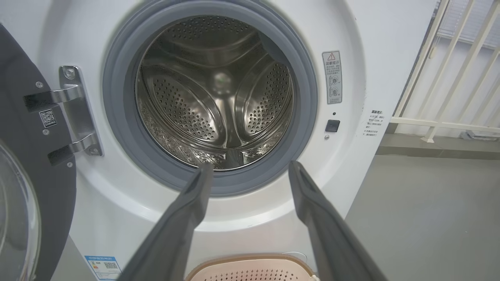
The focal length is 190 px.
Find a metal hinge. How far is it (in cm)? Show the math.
Pixel: (70, 96)
Endpoints: (61, 66), (84, 150)
Span in the image = √((84 − 61)² + (150 − 66)²) = 87 px
True span ≈ 11.3 cm
Depth = focal length × true span / span in the image = 190 × 11.3 / 87 = 24.7 cm
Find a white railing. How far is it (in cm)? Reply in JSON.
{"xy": [424, 108], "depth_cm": 128.6}
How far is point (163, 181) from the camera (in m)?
0.33
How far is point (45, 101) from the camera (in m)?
0.21
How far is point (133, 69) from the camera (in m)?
0.26
